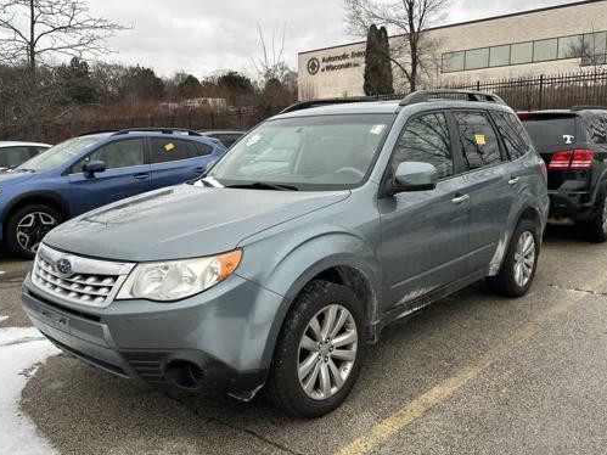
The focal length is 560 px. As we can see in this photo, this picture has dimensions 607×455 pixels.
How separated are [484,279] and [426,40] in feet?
118

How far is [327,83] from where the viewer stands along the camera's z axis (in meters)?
49.2

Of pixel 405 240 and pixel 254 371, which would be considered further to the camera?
pixel 405 240

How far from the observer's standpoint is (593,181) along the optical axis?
7.02 metres

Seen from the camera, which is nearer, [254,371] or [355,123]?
[254,371]

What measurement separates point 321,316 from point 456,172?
1.79 meters

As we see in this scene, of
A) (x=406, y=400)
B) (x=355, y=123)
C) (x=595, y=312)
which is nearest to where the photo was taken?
(x=406, y=400)

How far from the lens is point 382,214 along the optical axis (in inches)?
133

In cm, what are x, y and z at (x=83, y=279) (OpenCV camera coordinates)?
(-110, 26, 279)

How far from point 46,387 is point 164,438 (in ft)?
3.46

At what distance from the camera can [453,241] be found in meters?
3.99

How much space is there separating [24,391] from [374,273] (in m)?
2.25

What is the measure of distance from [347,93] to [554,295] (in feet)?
142

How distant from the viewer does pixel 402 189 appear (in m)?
3.42

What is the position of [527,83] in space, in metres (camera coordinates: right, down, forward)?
(8.42, -5.42, 21.52)

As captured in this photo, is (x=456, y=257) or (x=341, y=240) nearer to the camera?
(x=341, y=240)

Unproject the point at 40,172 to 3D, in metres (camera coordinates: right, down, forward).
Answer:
(-3.31, -0.70, 7.08)

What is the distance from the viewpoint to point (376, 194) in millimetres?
3385

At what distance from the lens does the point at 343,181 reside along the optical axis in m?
3.47

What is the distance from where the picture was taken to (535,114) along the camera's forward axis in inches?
294

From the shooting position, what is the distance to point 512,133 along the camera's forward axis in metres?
5.16

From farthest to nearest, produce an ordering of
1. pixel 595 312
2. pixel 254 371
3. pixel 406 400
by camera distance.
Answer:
pixel 595 312 > pixel 406 400 > pixel 254 371

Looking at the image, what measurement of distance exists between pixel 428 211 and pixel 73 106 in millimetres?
17030
